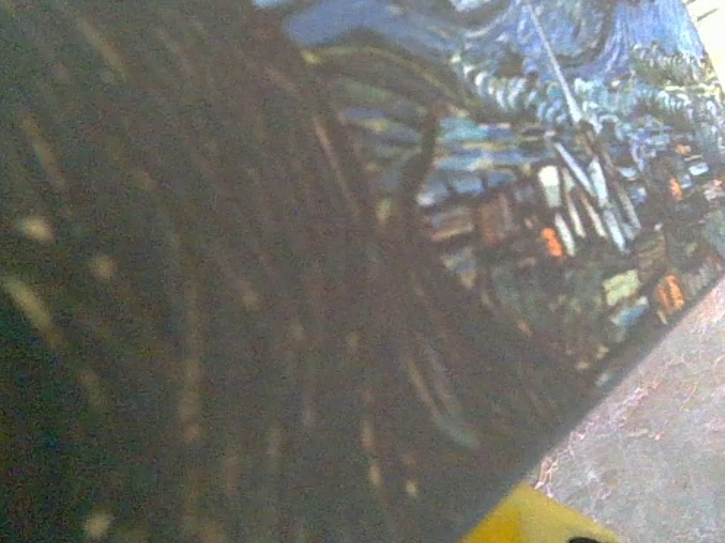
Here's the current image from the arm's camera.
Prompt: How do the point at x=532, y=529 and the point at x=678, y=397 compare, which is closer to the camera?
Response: the point at x=532, y=529

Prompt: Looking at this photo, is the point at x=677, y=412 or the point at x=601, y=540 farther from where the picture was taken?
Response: the point at x=677, y=412

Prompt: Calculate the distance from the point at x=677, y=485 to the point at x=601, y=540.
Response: around 181 mm

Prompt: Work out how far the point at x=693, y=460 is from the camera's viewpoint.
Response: around 229 mm

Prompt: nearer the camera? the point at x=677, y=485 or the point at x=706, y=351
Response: the point at x=677, y=485

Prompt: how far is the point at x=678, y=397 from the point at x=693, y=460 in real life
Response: around 24 mm

